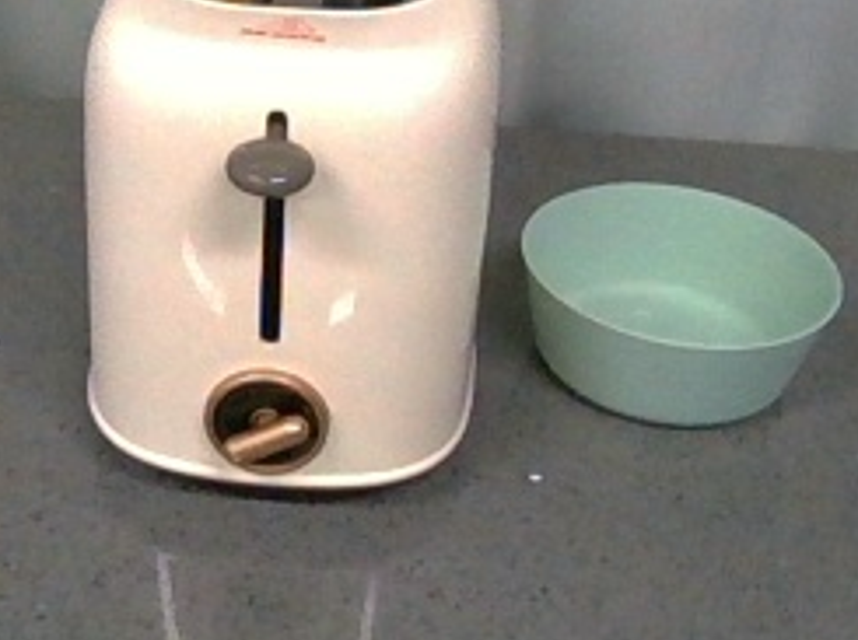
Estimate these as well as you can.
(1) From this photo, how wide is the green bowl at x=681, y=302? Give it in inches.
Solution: 4.5 in, roughly.
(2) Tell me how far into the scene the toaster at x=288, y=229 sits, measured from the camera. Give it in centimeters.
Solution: Around 40.8 cm.
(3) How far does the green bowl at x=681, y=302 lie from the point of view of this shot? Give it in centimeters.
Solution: The depth is 58.7 cm.
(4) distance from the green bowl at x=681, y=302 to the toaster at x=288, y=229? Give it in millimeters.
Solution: About 247 mm.
